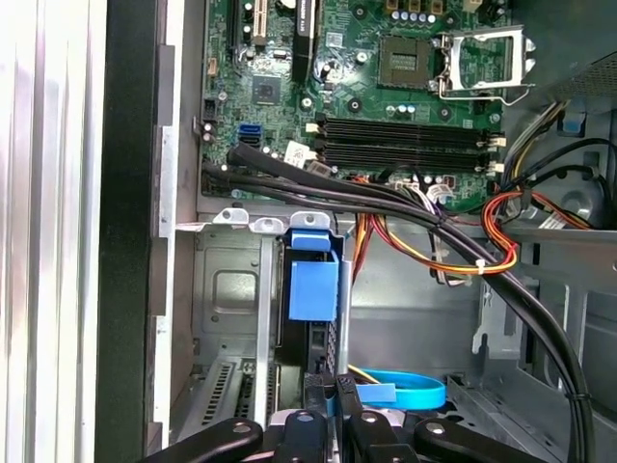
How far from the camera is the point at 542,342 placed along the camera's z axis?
0.217 m

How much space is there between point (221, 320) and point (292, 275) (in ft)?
0.569

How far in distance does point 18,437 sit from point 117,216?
0.985 feet

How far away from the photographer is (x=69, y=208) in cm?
31.1

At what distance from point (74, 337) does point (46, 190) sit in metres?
0.123

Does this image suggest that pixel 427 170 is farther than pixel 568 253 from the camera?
Yes

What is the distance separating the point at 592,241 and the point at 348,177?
0.159 meters

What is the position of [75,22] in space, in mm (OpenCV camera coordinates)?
(-188, -172, 304)

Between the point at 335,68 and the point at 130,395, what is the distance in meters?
0.268

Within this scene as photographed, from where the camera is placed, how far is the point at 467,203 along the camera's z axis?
0.318 metres

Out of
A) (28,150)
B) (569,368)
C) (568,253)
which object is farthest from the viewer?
(28,150)

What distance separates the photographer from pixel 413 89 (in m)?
0.308

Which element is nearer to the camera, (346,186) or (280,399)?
(280,399)

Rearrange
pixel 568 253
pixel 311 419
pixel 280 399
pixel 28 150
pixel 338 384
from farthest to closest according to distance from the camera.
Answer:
pixel 28 150
pixel 568 253
pixel 280 399
pixel 338 384
pixel 311 419

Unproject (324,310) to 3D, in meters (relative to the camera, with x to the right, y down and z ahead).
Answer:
(0.007, 0.033, 0.169)

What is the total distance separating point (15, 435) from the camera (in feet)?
1.039

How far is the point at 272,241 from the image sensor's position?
0.170 meters

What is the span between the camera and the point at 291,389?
175 mm

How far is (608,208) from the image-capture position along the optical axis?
32.7 centimetres

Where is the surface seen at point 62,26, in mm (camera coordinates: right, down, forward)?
(-199, -168, 304)

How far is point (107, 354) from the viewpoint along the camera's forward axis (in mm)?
146

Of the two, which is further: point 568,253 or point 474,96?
point 474,96

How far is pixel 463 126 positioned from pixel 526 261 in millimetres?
119
